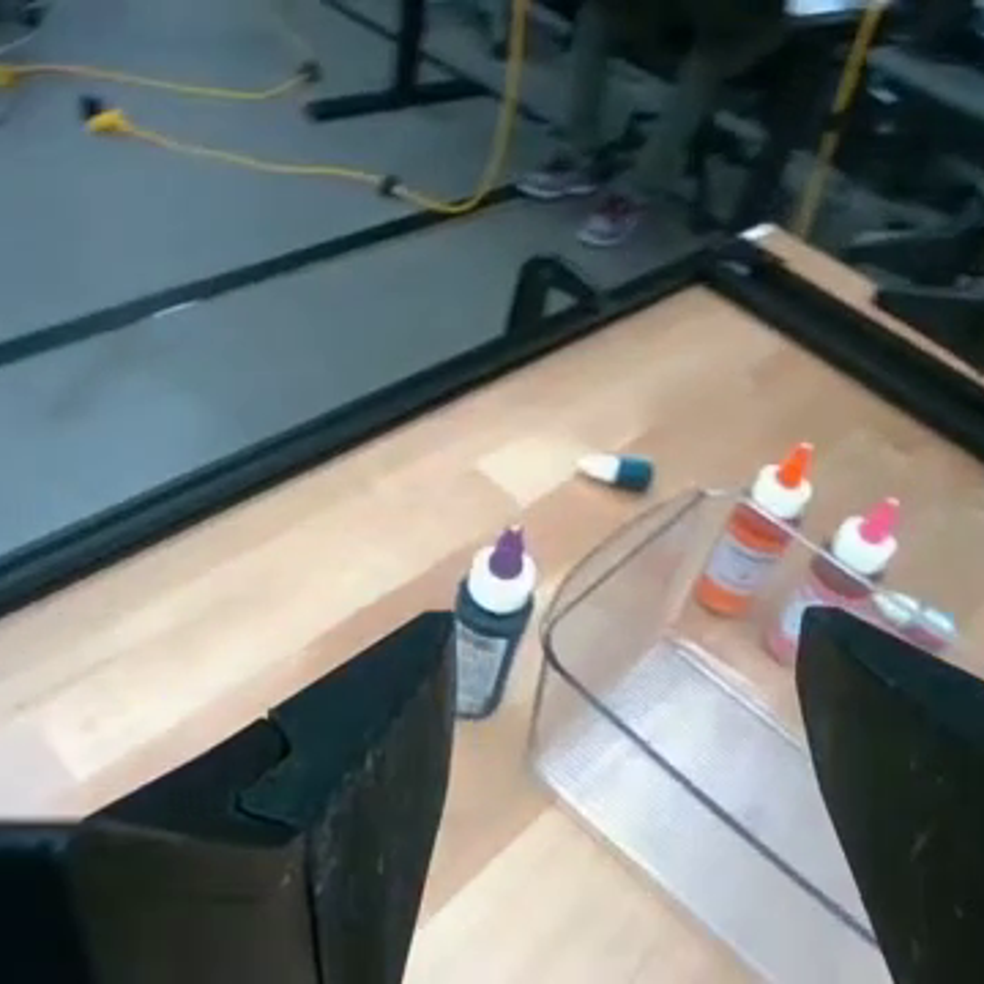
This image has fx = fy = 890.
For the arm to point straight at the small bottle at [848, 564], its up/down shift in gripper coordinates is 129 millimetres down.
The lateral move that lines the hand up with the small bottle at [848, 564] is 154 millimetres right.
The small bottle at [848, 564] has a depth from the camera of 451 millimetres.
